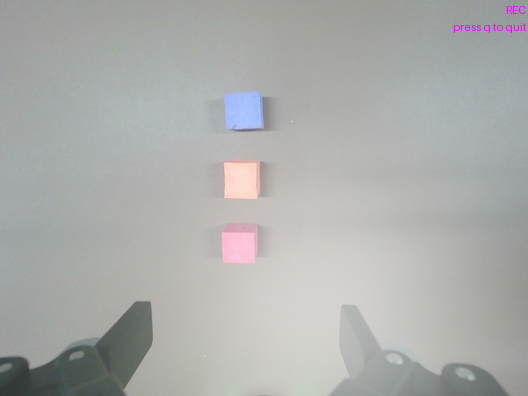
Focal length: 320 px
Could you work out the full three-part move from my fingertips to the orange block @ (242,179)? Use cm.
left 3.1, up 6.6, forward 39.8
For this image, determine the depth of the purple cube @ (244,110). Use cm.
53.5
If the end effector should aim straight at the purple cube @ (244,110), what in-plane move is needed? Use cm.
left 2.7, up 18.0
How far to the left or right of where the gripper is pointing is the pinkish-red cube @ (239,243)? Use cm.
left 3.9
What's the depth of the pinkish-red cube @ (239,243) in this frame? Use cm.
58.1
